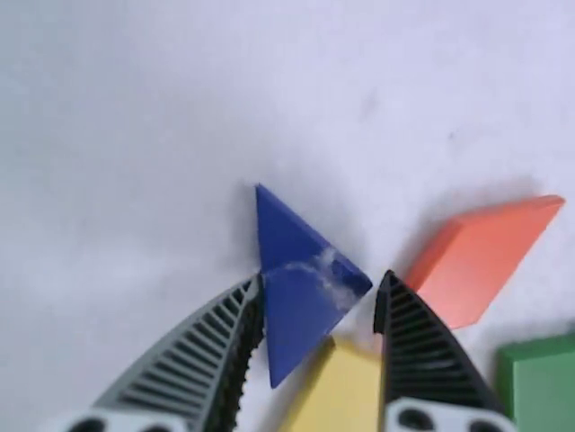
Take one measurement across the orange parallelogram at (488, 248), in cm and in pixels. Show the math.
Actual span: about 2.5 cm
Endpoints: (449, 219), (515, 269)
Apparent span = sqrt((515 - 449)^2 + (269 - 219)^2) = 83 px
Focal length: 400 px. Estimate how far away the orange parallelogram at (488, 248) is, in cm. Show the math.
Distance from the camera = focal length * actual span / apparent span = 400 * 2.5 / 83 = 12.0 cm
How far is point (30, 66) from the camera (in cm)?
11.5
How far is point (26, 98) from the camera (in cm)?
11.6
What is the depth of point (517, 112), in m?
0.124
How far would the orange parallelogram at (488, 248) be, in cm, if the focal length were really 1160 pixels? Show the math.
Distance from the camera = focal length * actual span / apparent span = 1160 * 2.5 / 83 = 34.9 cm
